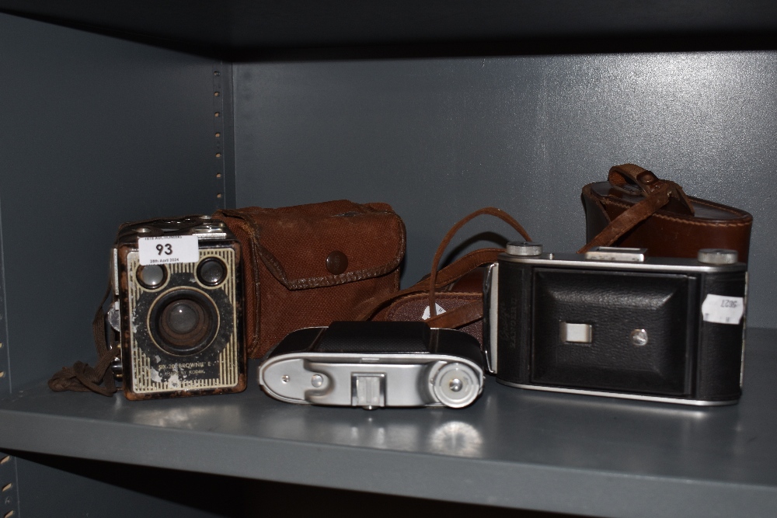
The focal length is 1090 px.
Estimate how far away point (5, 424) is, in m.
0.617
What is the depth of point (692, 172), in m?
0.815
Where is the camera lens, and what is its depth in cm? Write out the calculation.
Pixel: (183, 321)
Edge pixels: (149, 330), (217, 313)
Apparent size = √((217 − 149)² + (330 − 313)²) = 70 px
Real size ≈ 4.0 cm
Depth = focal length × real size ÷ apparent size = 1090 × 4.0 ÷ 70 = 62.3 cm
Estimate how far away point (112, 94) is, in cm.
72.6
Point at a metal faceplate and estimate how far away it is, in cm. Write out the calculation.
Pixel: (372, 379)
Edge pixels: (259, 377), (482, 380)
Apparent size = √((482 − 259)² + (380 − 377)²) = 223 px
Real size ≈ 12.4 cm
Depth = focal length × real size ÷ apparent size = 1090 × 12.4 ÷ 223 = 60.6 cm
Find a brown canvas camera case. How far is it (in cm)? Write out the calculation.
Pixel: (313, 265)
Edge pixels: (245, 290), (403, 231)
Apparent size = √((403 − 245)² + (290 − 231)²) = 169 px
Real size ≈ 11.6 cm
Depth = focal length × real size ÷ apparent size = 1090 × 11.6 ÷ 169 = 74.8 cm
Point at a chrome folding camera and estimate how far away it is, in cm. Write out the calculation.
Pixel: (618, 325)
Edge pixels: (486, 313), (742, 334)
Apparent size = √((742 − 486)² + (334 − 313)²) = 257 px
Real size ≈ 14.6 cm
Depth = focal length × real size ÷ apparent size = 1090 × 14.6 ÷ 257 = 61.9 cm
